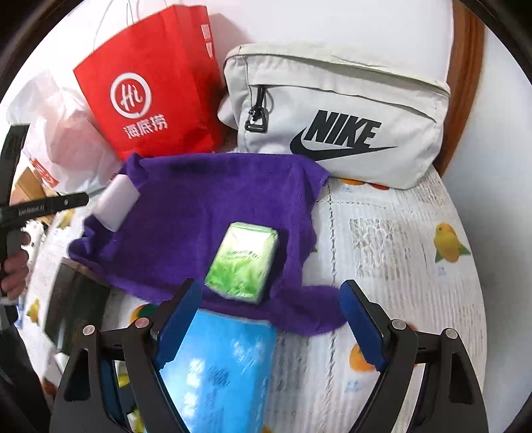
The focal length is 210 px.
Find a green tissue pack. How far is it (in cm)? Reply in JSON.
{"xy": [242, 262], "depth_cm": 19.2}
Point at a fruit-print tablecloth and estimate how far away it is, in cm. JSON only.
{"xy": [382, 249], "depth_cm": 21.5}
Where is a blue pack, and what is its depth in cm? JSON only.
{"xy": [219, 367], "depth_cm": 11.2}
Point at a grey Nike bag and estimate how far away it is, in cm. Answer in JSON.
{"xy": [335, 116], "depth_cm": 21.0}
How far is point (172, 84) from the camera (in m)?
0.215
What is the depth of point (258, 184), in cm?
27.6
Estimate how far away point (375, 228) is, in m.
0.230
